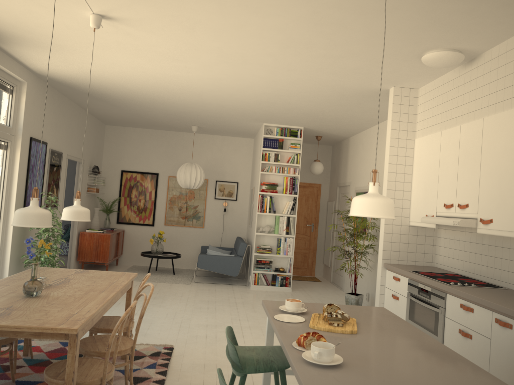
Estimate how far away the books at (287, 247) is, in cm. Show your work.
Edge pixels: (288, 238), (287, 255)
True size ≈ 29.9 cm
Apparent size = √((288 - 287)² + (255 - 238)²) = 17 px
Focal length ≈ 450 px
Depth = focal length · true size / apparent size = 450 · 29.9 / 17 = 791.5 cm
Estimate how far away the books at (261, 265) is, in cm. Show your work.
Edge pixels: (254, 266), (272, 266)
True size ≈ 31.6 cm
Apparent size = 272 - 254 = 18 px
Depth = focal length · true size / apparent size = 450 · 31.6 / 18 = 790.0 cm
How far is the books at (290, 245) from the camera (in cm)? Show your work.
Edge pixels: (291, 237), (289, 255)
True size ≈ 31.5 cm
Apparent size = √((291 - 289)² + (255 - 237)²) = 18 px
Depth = focal length · true size / apparent size = 450 · 31.5 / 18 = 787.5 cm
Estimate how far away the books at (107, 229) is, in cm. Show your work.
Edge pixels: (99, 228), (116, 229)
True size ≈ 33.9 cm
Apparent size = √((116 - 99)² + (229 - 228)²) = 17 px
Depth = focal length · true size / apparent size = 450 · 33.9 / 17 = 897.4 cm
